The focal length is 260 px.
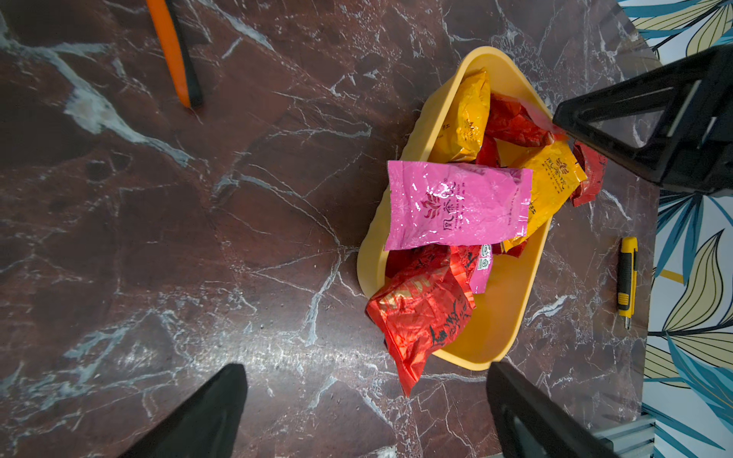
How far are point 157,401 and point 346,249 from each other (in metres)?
0.164

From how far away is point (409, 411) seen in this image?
0.864ft

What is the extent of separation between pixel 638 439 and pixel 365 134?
0.778 meters

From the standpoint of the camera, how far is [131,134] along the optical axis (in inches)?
6.48

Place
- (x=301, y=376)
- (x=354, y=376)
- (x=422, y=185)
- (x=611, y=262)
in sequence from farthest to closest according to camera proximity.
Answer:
1. (x=611, y=262)
2. (x=354, y=376)
3. (x=301, y=376)
4. (x=422, y=185)

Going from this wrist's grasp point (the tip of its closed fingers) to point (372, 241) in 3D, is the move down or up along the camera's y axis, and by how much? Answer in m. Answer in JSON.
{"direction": "up", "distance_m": 0.041}

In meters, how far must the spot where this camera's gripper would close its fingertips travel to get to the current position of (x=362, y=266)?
0.114

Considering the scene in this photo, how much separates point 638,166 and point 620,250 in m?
0.442

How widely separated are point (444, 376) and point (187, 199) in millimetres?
293

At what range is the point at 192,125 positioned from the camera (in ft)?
0.588

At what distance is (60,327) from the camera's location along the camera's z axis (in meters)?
0.151

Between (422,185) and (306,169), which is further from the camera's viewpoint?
(306,169)

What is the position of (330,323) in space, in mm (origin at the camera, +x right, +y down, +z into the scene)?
(-31, 78, 225)

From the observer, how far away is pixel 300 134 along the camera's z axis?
0.698 feet

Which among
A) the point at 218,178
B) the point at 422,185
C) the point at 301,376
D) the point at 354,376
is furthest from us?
the point at 354,376

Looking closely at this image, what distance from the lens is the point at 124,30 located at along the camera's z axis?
0.533 feet

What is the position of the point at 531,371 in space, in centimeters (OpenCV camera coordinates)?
(23.1, 18.7, 35.6)

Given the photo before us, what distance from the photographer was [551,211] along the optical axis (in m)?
0.230

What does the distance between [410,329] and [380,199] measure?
0.413ft

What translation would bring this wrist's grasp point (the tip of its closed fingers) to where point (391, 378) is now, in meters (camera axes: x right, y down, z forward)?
(0.026, 0.088, 0.158)

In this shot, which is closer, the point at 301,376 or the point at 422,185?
the point at 422,185

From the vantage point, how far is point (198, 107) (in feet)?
0.593

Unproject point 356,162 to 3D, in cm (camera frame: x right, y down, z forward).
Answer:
(-0.8, -5.6, 23.5)

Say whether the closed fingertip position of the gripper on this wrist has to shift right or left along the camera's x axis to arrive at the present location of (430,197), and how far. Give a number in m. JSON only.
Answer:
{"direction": "right", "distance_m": 0.041}

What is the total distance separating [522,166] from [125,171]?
29.8 centimetres

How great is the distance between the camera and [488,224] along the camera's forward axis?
0.180 meters

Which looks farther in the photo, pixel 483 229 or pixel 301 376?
pixel 301 376
